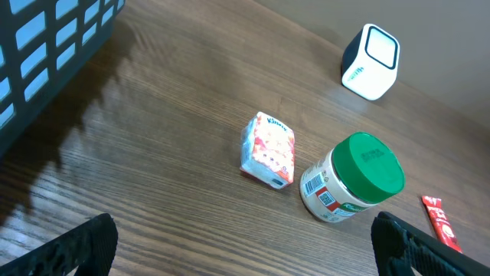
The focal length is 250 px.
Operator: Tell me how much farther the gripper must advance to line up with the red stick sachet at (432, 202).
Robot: approximately 8.6in
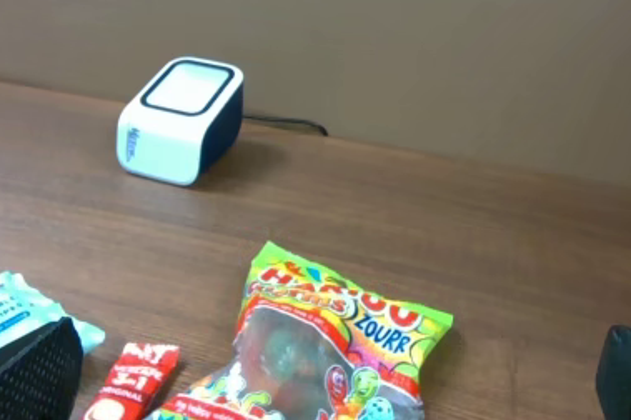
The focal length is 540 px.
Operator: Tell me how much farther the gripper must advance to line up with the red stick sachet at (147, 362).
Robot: approximately 6.1in
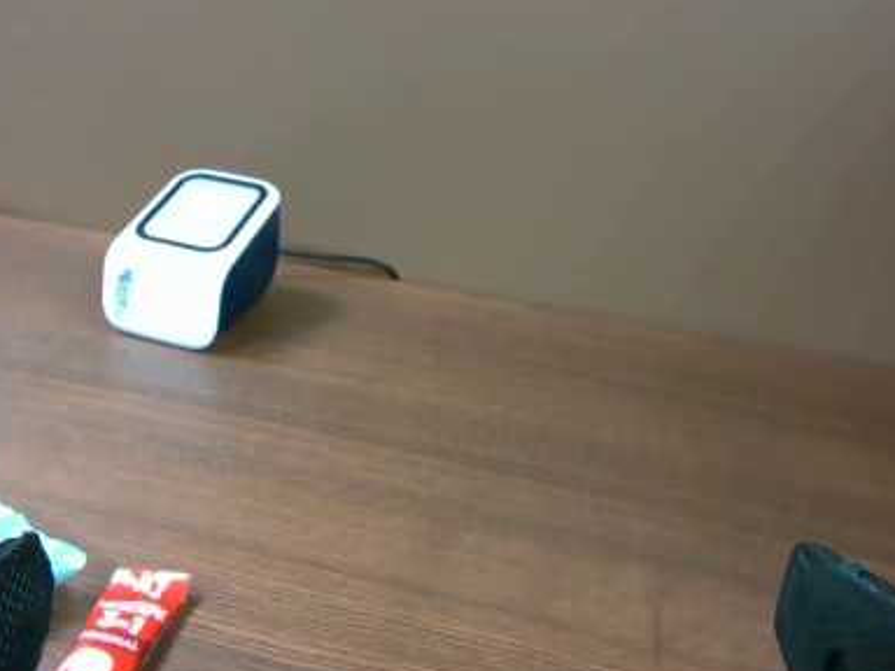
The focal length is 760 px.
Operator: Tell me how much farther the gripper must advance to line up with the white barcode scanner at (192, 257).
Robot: approximately 15.3in
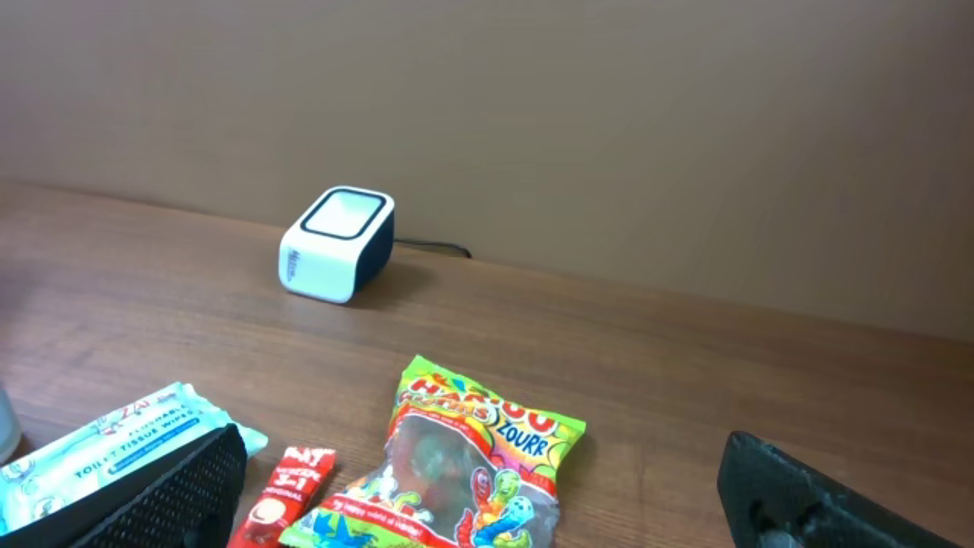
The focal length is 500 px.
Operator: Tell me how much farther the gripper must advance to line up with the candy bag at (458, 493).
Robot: approximately 5.0in
